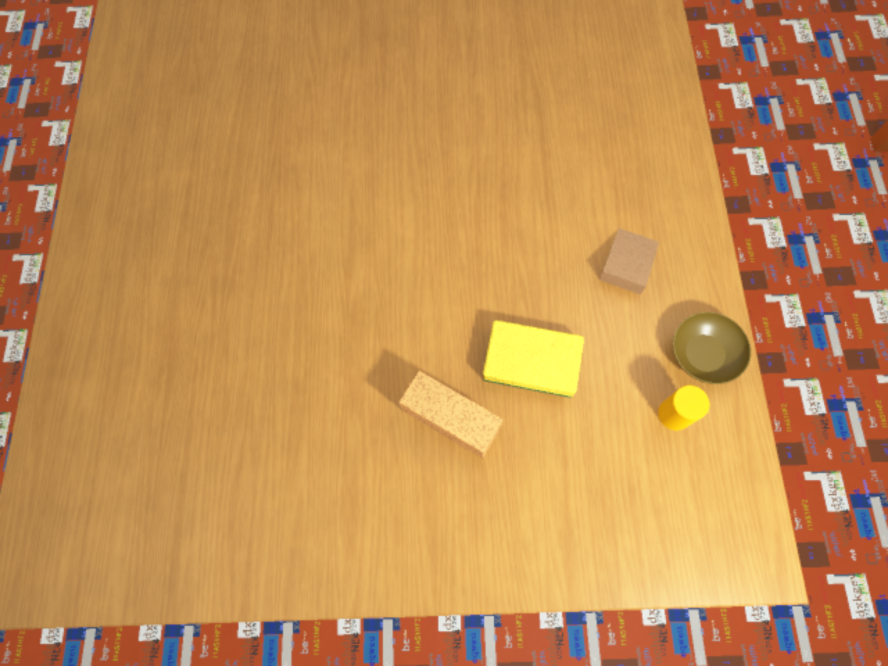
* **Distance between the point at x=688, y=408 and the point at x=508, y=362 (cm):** 20cm
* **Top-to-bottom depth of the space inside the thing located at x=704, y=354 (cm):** 2cm
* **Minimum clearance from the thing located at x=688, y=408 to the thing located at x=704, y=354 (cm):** 2cm
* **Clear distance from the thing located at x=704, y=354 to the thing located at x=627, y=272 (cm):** 6cm
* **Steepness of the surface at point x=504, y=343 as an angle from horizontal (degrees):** 0°
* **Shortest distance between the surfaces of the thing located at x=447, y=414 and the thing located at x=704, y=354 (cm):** 22cm
